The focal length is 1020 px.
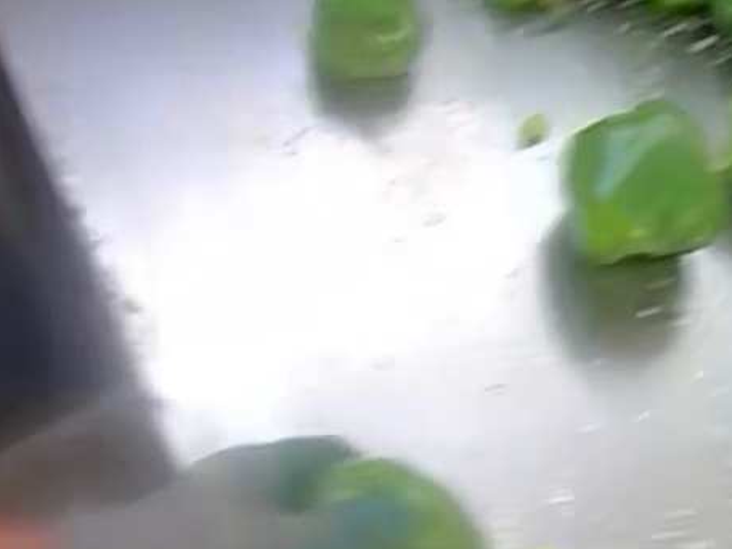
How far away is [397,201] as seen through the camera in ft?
2.410

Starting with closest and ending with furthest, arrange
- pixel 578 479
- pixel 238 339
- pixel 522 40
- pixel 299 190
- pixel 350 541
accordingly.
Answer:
pixel 350 541 → pixel 578 479 → pixel 238 339 → pixel 299 190 → pixel 522 40

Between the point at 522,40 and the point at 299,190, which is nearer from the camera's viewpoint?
the point at 299,190

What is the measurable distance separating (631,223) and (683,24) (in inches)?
11.51

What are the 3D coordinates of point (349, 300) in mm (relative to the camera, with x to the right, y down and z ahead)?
(-12, 18, 686)

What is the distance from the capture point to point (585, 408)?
2.090ft

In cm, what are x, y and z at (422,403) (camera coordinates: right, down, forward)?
(3.5, 8.0, 63.3)

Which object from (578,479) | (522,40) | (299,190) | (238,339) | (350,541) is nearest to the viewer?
(350,541)

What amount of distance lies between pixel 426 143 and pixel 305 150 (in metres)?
0.089

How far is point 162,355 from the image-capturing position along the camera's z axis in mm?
648

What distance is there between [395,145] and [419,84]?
0.068 m

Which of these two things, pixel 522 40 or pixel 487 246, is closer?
pixel 487 246

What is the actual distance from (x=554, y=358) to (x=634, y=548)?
132mm

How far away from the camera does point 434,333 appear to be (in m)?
0.668

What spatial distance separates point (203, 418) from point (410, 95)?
312mm

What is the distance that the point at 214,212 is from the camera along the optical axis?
71.8 centimetres

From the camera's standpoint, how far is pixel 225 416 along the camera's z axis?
0.630 m

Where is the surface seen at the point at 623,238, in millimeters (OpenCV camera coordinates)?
(164, -23, 665)

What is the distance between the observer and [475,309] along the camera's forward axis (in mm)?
678

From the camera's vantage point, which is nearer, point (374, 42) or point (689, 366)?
point (689, 366)

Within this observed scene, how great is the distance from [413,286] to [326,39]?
0.218 metres

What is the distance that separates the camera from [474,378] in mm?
646

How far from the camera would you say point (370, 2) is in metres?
0.758
